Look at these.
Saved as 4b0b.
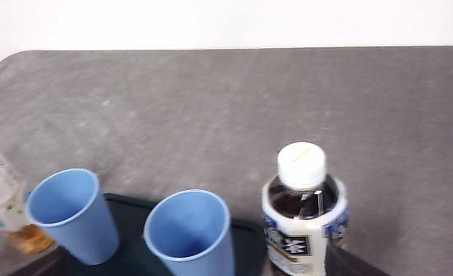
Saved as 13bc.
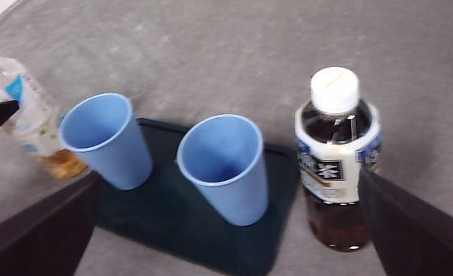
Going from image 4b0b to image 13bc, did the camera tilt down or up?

down

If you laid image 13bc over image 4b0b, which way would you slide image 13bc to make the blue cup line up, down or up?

down

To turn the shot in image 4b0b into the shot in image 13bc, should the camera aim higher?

no

